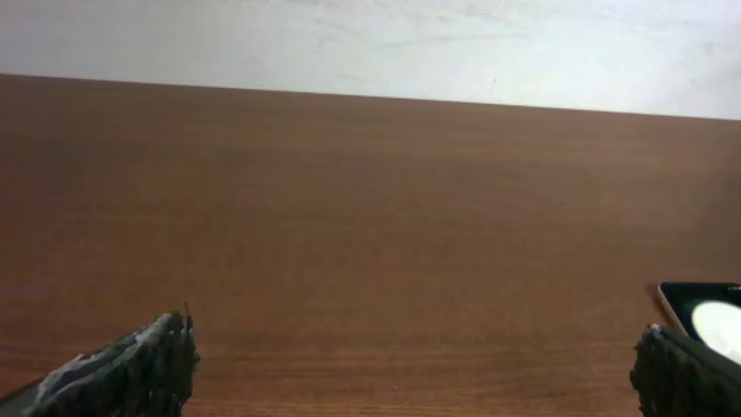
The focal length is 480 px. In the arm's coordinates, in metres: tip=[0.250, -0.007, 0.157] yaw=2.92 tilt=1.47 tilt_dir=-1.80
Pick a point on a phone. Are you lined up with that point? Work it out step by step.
Phone: at (718, 312)
Going straight down, the gripper lands: below the image
Gap right in the image ≈ 0.221 m
Gap up in the image ≈ 0.172 m
Image right, in the arm's axes = (cos(yaw), sin(yaw)) = (cos(2.92), sin(2.92)) = (-0.976, 0.220)
Image up, in the arm's axes = (-sin(yaw), cos(yaw)) = (-0.220, -0.976)
Move = gap right · image right + gap up · image up = 0.221 · (-0.976, 0.220) + 0.172 · (-0.220, -0.976) = (-0.254, -0.119) m
Target = tip + move = (0.250, -0.007) + (-0.254, -0.119) = (-0.004, -0.126) m
Distance to move = √((-0.254)² + (-0.119)²) = 0.280 m
Lined up (within 0.02 m)? 0.280 ≥ 0.02, so no
